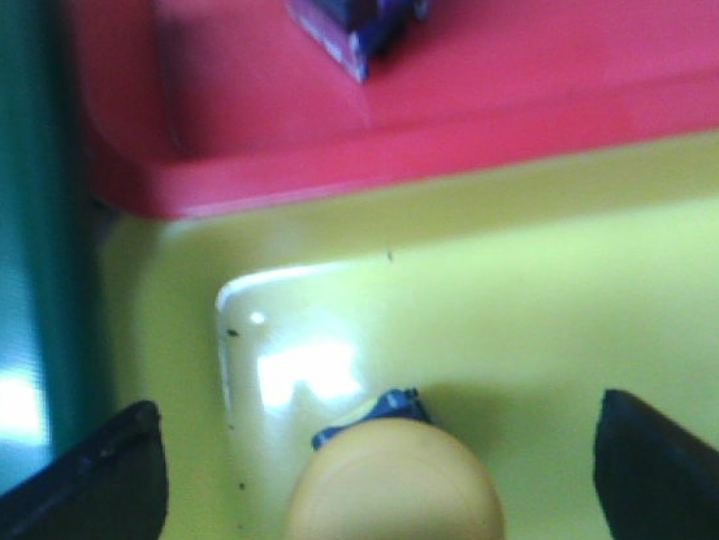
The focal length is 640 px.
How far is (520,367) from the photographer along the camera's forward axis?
18.3 centimetres

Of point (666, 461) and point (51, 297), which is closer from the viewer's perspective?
point (666, 461)

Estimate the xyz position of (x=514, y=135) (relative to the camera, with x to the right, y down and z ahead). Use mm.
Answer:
(38, -33, 158)

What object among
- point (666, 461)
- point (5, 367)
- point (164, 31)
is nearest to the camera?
point (666, 461)

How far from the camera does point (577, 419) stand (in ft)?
0.592

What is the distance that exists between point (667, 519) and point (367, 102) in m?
0.140

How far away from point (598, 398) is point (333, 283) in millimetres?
83

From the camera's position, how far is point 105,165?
16.0 centimetres

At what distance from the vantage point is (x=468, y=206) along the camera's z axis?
0.172 m

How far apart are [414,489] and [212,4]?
16.1 centimetres

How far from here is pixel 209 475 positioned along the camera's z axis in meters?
0.179

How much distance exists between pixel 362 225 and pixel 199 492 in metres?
0.084

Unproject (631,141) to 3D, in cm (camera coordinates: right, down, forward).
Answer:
(6.6, -3.1, 15.6)

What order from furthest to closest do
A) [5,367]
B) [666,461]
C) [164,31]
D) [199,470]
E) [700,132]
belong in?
[164,31] > [199,470] > [700,132] > [5,367] > [666,461]

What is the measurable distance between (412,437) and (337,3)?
10.7cm

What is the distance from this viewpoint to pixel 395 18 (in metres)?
0.178

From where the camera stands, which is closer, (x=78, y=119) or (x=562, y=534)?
(x=78, y=119)

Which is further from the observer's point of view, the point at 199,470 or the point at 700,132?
the point at 199,470

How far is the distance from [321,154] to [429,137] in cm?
2.7

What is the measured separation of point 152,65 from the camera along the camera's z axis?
198 mm

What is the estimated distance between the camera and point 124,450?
97mm

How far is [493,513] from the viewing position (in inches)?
4.22

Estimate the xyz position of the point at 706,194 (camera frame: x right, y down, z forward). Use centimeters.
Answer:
(9.8, -2.1, 18.0)
